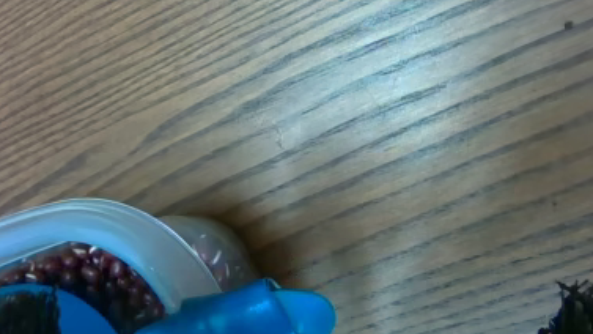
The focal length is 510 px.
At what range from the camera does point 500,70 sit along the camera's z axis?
16.6 cm

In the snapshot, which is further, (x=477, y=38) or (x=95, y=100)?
(x=95, y=100)

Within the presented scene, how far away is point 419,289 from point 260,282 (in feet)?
0.290

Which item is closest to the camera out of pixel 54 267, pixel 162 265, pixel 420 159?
pixel 162 265

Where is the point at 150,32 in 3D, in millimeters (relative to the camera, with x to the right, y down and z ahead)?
(-59, -54, 204)

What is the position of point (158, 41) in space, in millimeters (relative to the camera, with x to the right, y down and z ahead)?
(-56, -50, 204)

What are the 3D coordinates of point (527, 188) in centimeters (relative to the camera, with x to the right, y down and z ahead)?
(7.7, 0.7, 16.9)

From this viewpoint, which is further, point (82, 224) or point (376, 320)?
point (376, 320)

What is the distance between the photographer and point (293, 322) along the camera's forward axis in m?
0.112

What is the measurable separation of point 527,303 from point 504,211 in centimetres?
3.2

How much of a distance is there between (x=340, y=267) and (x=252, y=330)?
0.274 ft

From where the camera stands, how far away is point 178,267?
0.436 feet

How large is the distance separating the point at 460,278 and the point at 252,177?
0.084 m

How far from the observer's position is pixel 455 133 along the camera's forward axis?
0.570ft

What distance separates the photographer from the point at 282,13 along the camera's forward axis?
0.186m

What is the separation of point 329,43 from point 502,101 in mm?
63

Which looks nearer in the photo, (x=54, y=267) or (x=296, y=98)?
(x=54, y=267)

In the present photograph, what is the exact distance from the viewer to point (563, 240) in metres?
0.168

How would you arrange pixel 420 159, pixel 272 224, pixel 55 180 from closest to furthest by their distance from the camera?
pixel 420 159, pixel 272 224, pixel 55 180

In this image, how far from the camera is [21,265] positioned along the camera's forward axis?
0.153m

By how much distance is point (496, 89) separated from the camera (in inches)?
6.61

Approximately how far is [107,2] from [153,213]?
0.089 m

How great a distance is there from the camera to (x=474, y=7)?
16.6cm
